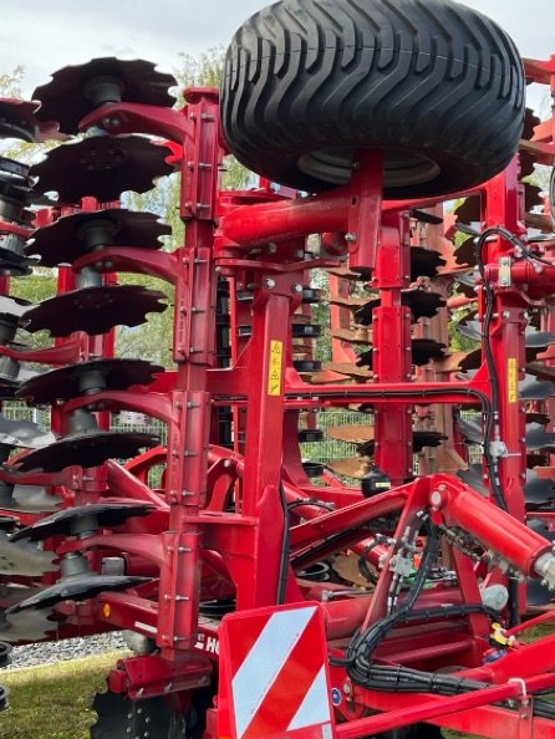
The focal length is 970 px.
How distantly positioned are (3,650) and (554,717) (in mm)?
2665

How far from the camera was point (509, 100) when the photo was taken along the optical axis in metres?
2.73

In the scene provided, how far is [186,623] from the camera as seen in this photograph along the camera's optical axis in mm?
3317

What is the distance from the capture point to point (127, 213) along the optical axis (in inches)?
142

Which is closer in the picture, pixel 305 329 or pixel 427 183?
pixel 427 183

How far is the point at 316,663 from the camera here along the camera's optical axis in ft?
9.09

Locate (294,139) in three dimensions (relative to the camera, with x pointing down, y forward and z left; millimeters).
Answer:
(-625, 2723, -48)

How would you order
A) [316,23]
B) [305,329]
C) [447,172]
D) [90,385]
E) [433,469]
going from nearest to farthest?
[316,23], [447,172], [90,385], [305,329], [433,469]

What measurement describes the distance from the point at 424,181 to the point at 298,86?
29.0 inches

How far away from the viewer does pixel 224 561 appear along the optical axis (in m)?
3.71

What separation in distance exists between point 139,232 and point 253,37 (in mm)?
1126

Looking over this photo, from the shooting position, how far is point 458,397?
447cm

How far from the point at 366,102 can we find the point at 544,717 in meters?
1.70

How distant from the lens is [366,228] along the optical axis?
9.37 feet

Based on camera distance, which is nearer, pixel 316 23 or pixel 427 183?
pixel 316 23

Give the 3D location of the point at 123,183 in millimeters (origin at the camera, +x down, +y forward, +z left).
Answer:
(-736, 3993, 609)

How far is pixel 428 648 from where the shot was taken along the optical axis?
11.6 feet

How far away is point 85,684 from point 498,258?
342 cm

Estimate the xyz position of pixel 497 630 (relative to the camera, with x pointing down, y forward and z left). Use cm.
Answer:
(84, 305, -71)

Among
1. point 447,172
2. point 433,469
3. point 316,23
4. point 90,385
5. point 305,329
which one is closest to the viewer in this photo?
point 316,23

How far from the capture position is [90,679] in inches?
230

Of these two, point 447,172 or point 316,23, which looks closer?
point 316,23

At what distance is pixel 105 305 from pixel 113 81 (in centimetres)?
80
